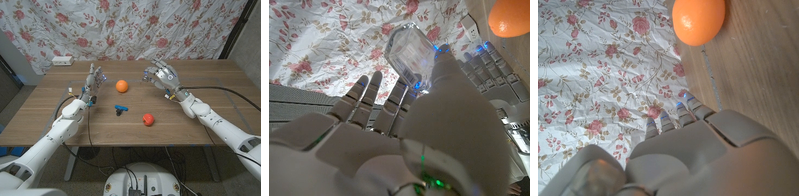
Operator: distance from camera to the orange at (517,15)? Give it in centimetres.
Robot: about 21.1 centimeters
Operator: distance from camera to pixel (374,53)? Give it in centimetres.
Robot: about 59.8 centimeters
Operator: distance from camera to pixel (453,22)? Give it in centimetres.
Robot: about 69.2 centimeters
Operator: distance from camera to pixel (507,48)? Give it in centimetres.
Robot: about 50.9 centimeters
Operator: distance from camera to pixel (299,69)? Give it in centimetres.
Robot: about 54.9 centimeters
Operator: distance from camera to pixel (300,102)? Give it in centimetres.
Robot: about 121.4 centimeters
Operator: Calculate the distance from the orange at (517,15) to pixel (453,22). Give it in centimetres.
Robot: about 55.3 centimeters
